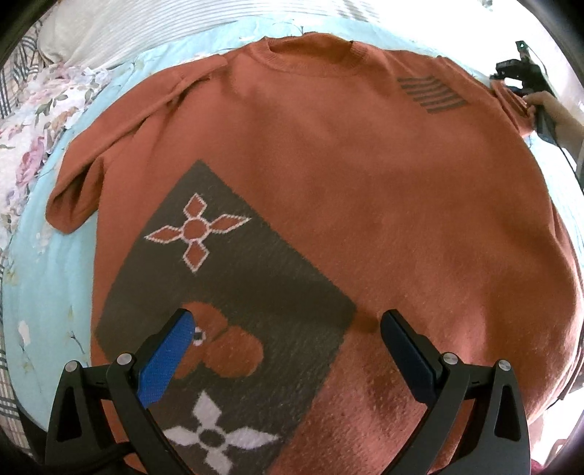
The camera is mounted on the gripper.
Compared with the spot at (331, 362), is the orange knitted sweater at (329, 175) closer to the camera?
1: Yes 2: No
2
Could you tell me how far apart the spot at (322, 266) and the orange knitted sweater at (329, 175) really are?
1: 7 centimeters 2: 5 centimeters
1
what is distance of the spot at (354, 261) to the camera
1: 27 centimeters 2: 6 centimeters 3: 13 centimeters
3
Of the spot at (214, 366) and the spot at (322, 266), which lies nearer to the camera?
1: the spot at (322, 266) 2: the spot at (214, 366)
2
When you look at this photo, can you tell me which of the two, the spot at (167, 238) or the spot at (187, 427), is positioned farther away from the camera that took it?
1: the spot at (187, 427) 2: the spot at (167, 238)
2
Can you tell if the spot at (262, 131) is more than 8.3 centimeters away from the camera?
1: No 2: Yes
2
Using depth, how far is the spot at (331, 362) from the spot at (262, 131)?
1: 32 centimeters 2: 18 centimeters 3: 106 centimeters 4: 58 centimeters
2
